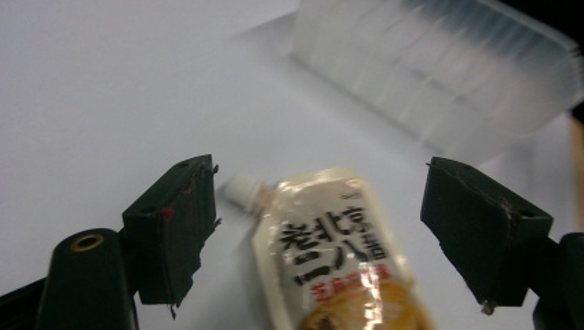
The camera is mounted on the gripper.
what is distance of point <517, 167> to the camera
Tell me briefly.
Around 29.1 cm.
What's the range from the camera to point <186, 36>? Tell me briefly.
28.2 cm, roughly.
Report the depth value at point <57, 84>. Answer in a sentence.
That's 20.7 cm.
